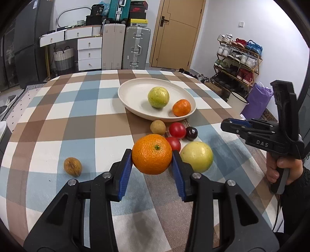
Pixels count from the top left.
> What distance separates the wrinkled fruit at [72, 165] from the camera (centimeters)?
The camera is 14 cm from the wrinkled fruit at [72, 165].
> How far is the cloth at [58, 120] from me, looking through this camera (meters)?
I'd say 0.23 m.
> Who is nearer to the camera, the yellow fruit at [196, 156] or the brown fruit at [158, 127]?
The yellow fruit is closest.
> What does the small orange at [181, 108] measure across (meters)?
Probably around 0.05 m.
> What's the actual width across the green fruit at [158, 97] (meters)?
0.06 m or so.
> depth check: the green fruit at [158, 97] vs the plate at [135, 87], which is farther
the plate
